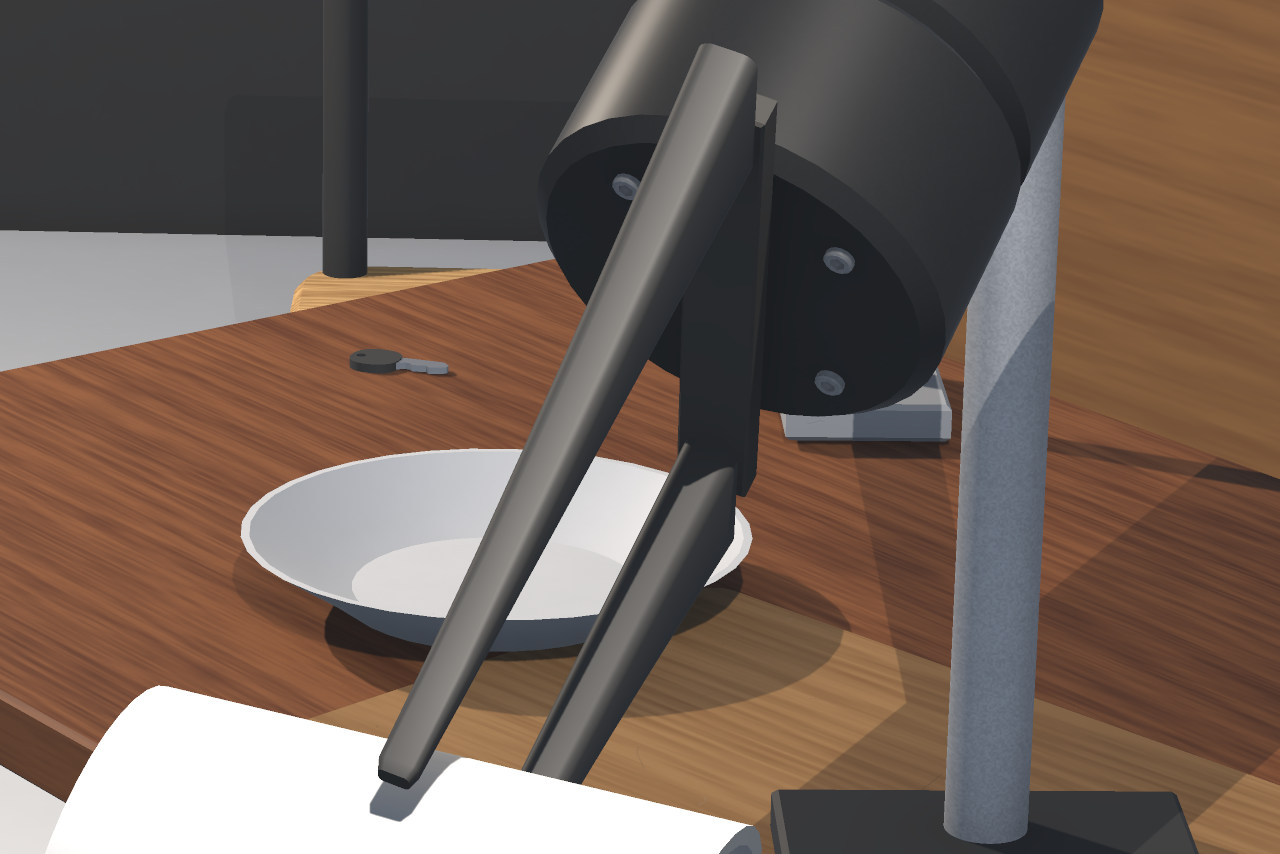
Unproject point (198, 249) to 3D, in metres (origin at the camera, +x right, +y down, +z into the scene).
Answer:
(-0.430, -0.173, 4.659)

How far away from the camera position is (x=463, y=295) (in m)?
2.03

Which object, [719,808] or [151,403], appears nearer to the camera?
[719,808]

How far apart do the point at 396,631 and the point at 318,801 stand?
931 mm

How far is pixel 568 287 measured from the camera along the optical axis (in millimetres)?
2042

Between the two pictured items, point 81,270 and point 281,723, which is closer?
point 281,723

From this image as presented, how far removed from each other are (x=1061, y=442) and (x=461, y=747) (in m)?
0.40

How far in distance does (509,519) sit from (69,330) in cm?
373.6

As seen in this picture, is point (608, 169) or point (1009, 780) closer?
point (608, 169)

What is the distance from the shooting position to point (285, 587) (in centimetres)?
168.4

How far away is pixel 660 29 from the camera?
2.545 feet

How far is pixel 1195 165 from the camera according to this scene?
6.689 feet

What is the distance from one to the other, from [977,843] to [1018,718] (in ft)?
0.14

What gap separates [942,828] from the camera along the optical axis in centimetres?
144.7

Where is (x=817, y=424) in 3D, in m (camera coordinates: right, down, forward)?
(0.068, -0.001, 1.840)

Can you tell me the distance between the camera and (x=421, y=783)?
69.4cm

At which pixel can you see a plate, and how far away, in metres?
[431, 530], 1.717 metres

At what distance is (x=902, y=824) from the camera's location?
4.754 ft
